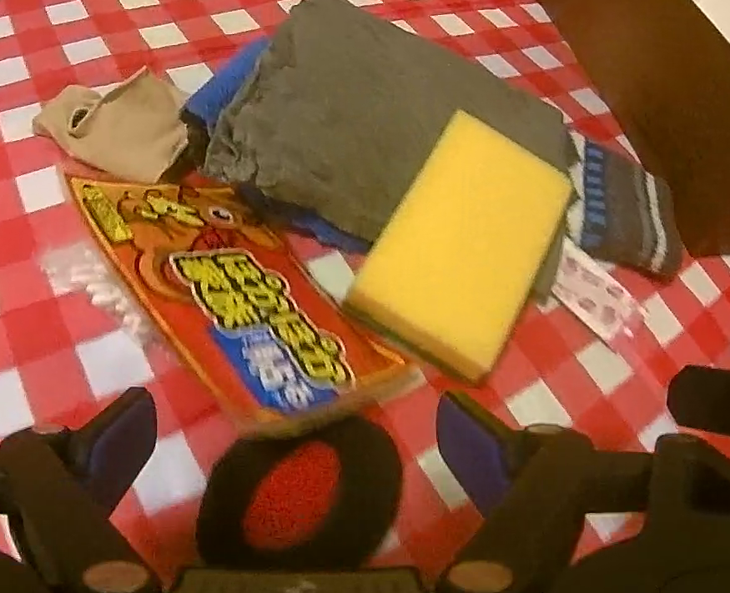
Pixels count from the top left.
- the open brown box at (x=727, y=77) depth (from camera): 31.6 cm
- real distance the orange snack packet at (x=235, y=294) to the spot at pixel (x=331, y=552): 10.5 cm
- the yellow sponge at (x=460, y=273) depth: 26.5 cm
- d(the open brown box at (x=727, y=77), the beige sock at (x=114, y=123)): 35.2 cm
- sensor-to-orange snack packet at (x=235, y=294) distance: 23.5 cm
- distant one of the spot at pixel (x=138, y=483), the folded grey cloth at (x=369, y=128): the folded grey cloth at (x=369, y=128)
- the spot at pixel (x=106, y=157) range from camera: 28.4 cm
